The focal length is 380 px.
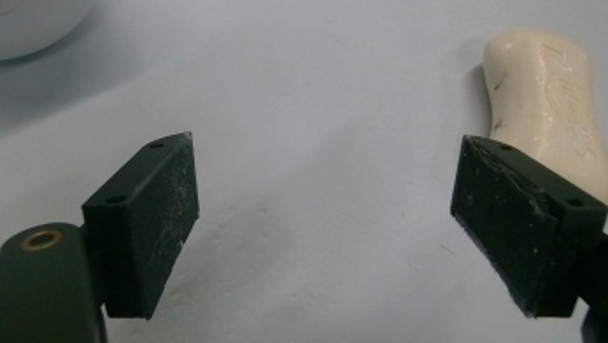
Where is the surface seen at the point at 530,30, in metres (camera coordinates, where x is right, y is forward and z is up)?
(0.103, 0.172, 0.064)

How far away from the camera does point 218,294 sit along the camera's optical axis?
0.420 feet

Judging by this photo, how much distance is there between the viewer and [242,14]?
0.182m

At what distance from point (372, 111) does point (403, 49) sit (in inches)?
1.77

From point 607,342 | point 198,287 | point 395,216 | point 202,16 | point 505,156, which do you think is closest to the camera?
point 607,342

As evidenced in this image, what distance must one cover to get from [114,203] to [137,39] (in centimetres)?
12.0

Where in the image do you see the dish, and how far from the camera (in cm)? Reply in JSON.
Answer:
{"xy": [4, 2], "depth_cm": 11.0}

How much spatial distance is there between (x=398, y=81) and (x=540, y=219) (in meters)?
0.121

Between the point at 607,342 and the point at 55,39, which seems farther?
the point at 55,39

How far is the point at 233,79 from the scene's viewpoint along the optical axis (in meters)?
0.165

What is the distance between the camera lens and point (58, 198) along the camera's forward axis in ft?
0.430

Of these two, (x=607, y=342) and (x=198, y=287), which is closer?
(x=607, y=342)

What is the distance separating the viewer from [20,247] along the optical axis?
67mm

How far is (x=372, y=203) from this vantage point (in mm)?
153

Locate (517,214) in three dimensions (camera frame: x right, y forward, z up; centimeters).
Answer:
(4.6, 8.1, -0.9)

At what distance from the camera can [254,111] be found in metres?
0.161

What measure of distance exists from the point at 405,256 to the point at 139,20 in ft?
0.502

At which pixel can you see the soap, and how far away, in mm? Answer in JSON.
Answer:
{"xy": [554, 107], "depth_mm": 153}

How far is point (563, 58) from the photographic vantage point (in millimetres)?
166
